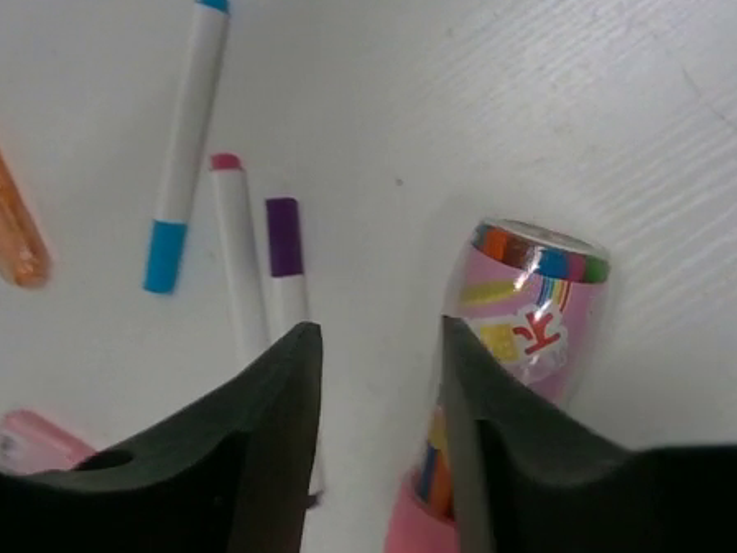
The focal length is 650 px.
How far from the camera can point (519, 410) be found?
90mm

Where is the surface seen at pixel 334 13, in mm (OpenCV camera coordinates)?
(-13, -98, 240)

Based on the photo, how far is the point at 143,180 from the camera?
0.907 feet

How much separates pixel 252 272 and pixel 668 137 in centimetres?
16.0

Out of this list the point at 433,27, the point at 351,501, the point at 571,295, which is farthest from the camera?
the point at 351,501

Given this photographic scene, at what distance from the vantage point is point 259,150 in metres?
0.257

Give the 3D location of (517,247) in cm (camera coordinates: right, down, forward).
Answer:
(4.3, -0.8, 18.7)

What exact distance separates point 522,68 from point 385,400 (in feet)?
0.432

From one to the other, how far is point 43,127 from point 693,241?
10.63 inches

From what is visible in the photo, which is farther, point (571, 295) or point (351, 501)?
point (351, 501)

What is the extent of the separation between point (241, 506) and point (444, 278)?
16.2 centimetres

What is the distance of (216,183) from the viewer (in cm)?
26.3

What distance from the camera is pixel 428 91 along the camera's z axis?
231mm

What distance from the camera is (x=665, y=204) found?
20.8 cm

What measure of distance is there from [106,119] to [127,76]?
2.1cm

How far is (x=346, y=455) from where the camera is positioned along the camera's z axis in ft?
0.849

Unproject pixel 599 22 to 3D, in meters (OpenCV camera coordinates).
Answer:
(0.077, -0.085, 0.209)

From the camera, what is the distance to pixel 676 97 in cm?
20.3

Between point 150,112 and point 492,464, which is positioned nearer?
point 492,464

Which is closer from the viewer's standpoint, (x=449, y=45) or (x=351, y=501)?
(x=449, y=45)

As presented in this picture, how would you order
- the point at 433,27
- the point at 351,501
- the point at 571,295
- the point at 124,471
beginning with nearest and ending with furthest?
1. the point at 124,471
2. the point at 571,295
3. the point at 433,27
4. the point at 351,501

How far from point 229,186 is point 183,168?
0.071 ft

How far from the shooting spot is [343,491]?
0.261 m
